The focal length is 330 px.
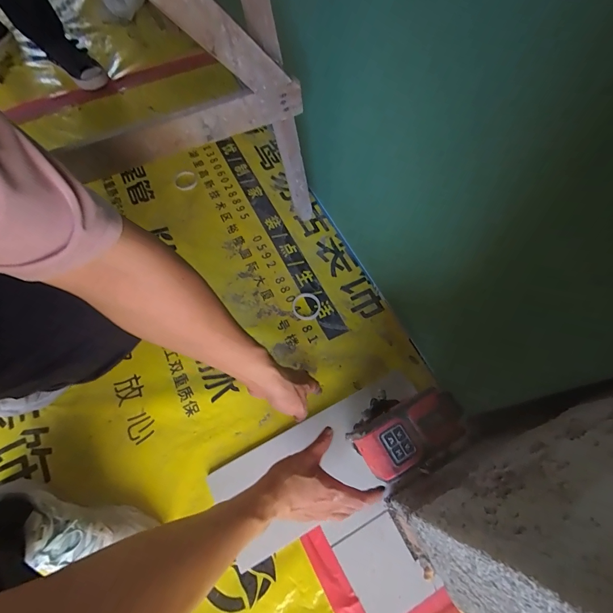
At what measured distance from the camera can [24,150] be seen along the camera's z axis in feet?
0.73

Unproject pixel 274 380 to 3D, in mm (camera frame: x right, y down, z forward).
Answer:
(-42, 97, 429)

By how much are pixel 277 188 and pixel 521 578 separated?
31.01 inches

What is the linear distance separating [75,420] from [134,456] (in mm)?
131

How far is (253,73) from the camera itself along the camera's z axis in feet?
1.56

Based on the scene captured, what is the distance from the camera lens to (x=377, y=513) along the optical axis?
1.790ft

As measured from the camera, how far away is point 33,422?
1.931 ft

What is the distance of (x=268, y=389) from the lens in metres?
0.43

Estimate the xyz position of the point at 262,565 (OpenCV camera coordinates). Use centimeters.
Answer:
(-6.8, 40.2, 51.0)

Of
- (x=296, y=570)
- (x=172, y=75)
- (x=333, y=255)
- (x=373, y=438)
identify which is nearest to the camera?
(x=373, y=438)

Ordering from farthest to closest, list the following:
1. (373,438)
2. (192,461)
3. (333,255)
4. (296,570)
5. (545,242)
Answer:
1. (333,255)
2. (192,461)
3. (296,570)
4. (545,242)
5. (373,438)

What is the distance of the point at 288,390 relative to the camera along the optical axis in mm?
442

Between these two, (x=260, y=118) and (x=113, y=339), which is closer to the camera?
(x=113, y=339)

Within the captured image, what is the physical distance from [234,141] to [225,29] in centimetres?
43.0

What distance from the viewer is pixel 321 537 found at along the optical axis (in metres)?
0.53

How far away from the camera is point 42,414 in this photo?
1.951 feet

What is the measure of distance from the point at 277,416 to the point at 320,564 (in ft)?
0.76

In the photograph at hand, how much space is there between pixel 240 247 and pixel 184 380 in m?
0.31

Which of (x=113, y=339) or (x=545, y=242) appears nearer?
(x=113, y=339)

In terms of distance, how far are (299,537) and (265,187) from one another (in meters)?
0.72

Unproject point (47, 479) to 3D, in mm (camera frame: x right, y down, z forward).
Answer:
(-437, 292, 555)

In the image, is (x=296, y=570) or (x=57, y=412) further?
(x=57, y=412)

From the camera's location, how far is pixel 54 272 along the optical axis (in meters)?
0.27
